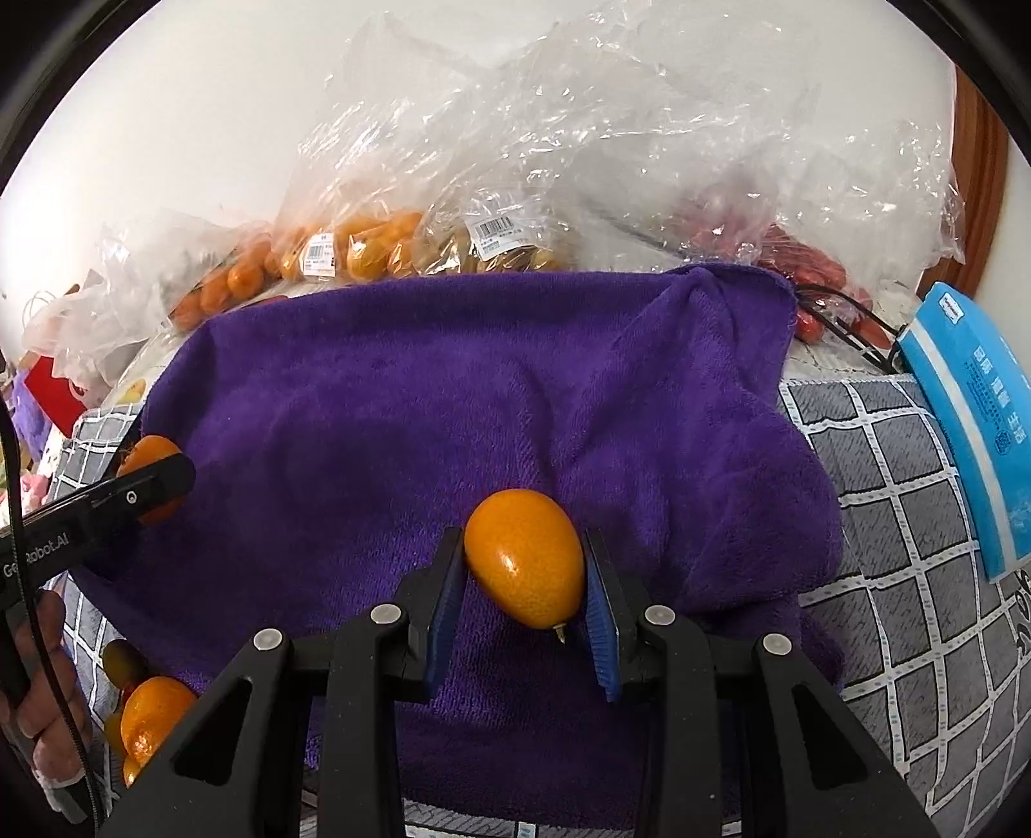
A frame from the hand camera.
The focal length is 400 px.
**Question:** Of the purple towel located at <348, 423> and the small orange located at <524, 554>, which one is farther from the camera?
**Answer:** purple towel

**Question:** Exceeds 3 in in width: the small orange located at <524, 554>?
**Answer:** no

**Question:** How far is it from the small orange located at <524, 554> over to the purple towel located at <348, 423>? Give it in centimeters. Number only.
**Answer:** 12.1

